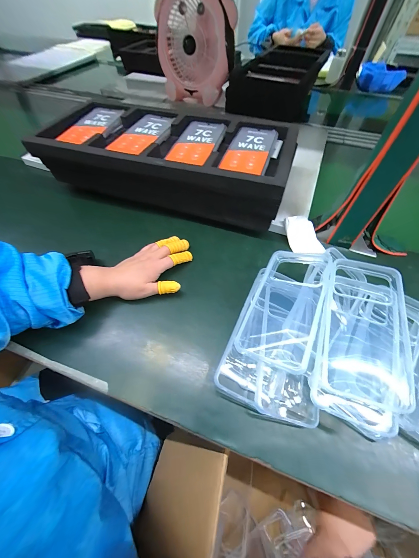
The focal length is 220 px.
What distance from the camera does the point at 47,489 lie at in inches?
7.36

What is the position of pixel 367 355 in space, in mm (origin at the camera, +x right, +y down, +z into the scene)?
(181, 88, 252)

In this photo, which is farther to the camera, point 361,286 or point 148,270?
point 148,270

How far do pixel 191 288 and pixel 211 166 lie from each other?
197mm

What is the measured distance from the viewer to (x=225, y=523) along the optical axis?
453 mm

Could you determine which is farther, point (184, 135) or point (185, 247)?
point (184, 135)

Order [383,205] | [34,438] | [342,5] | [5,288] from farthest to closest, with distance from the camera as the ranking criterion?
1. [342,5]
2. [383,205]
3. [5,288]
4. [34,438]

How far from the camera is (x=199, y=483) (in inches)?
11.65

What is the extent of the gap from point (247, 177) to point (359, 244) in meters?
0.243

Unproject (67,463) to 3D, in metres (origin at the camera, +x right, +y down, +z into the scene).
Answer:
(-0.139, 0.181, 0.217)

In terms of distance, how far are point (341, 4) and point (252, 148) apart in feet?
4.392

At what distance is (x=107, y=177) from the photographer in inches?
16.05

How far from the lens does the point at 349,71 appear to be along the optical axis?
906mm

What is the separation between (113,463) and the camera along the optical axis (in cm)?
32.4

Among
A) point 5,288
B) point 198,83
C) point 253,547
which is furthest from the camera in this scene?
point 198,83

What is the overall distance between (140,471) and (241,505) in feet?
0.860

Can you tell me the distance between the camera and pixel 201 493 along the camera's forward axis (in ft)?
0.939

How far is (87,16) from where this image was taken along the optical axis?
163.7 cm

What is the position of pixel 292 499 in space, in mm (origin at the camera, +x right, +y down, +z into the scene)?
(175, 468, 467)

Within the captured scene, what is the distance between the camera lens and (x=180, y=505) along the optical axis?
30.5cm

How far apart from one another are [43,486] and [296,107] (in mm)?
979

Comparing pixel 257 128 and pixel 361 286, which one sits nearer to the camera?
pixel 361 286

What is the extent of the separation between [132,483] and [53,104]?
1.274m
